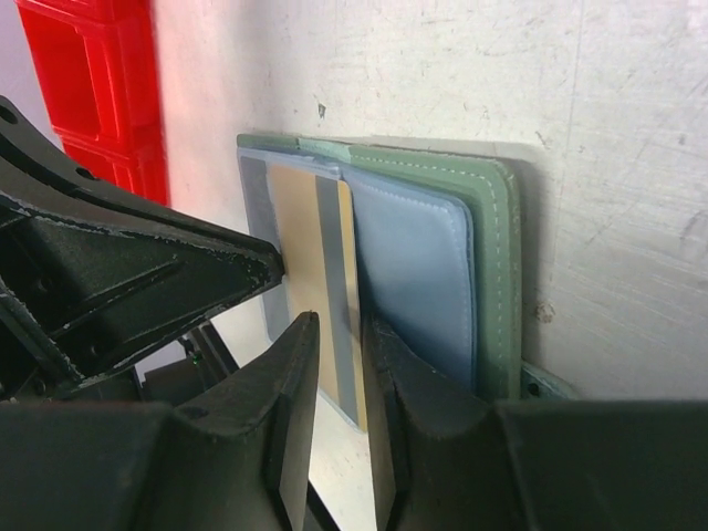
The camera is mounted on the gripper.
Comparing how far the tan-gold card @ [300, 221] and the point at [664, 54] are from the camera, the nearer is the point at [664, 54].
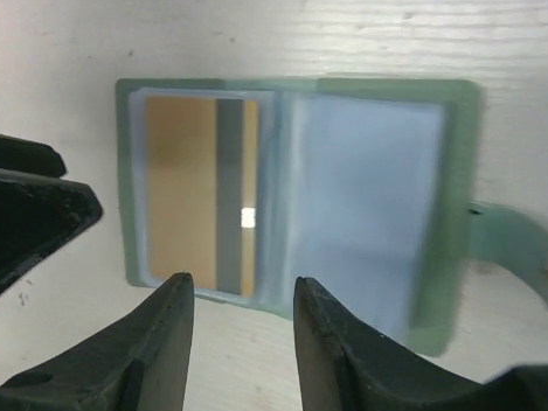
Comparing how far the point at [443, 123] and the gold card @ [181, 194] are from the camera, the nearer is the point at [443, 123].
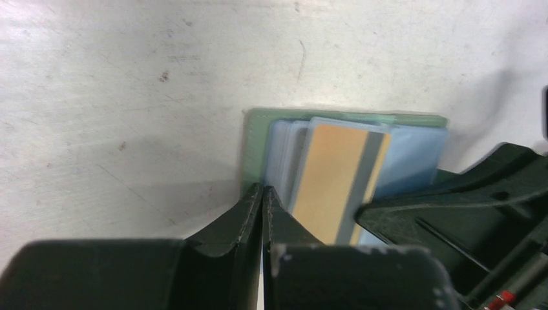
Comparing how far the point at [543, 121] and the tan-gold card @ [333, 181] are from the camera, the nearer is the tan-gold card @ [333, 181].
